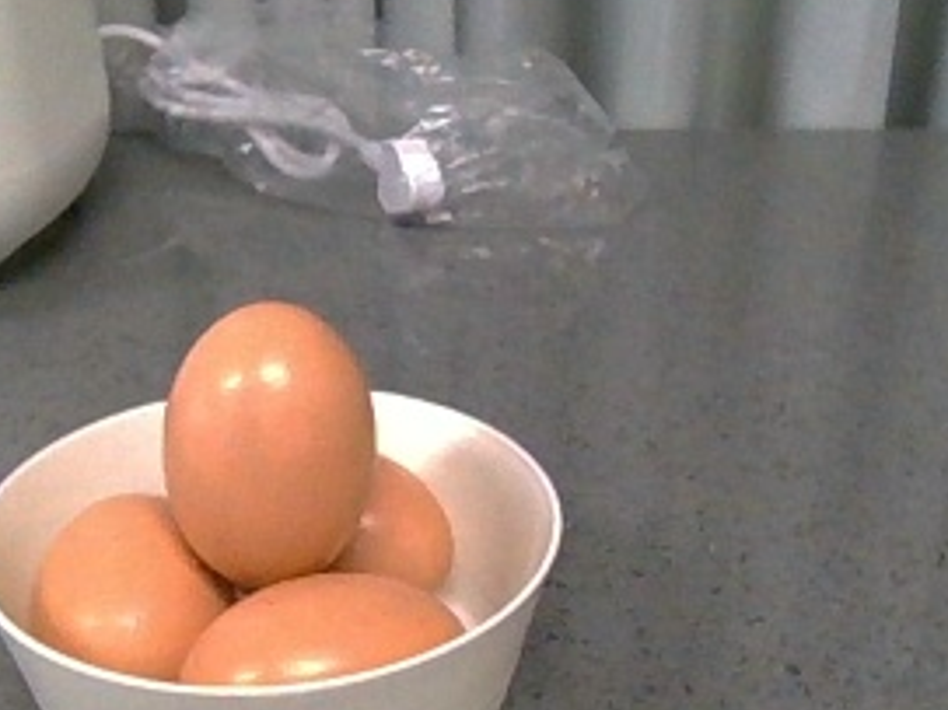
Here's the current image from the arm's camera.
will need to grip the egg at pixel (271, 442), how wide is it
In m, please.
0.041 metres
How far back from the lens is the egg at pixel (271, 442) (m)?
0.260 metres
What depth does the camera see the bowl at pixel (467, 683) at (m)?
0.257 metres
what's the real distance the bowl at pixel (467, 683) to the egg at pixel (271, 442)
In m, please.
0.058 metres
